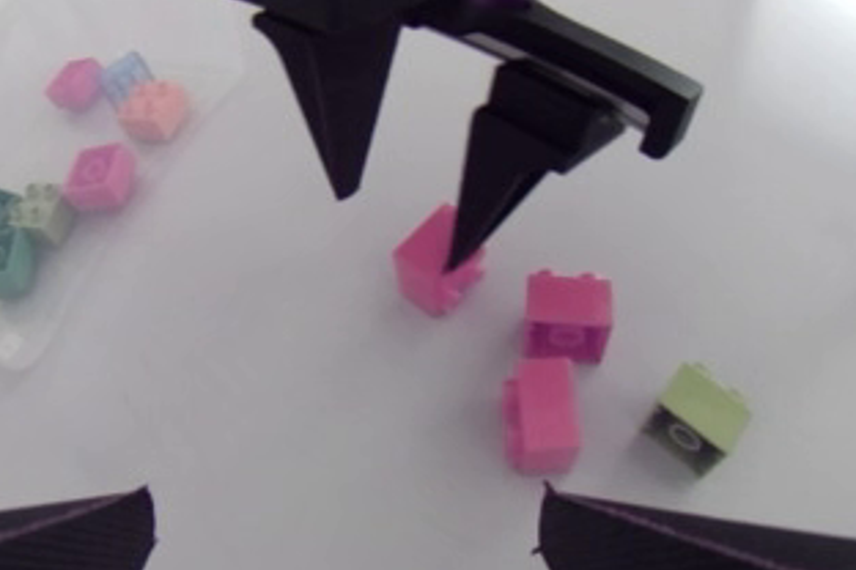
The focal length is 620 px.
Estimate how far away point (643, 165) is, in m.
0.264
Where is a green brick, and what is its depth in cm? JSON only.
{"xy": [1, 278], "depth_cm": 29.1}
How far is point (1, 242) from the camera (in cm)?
30.5
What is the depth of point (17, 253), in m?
0.297
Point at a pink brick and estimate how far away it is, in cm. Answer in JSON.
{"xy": [434, 286], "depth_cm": 23.5}
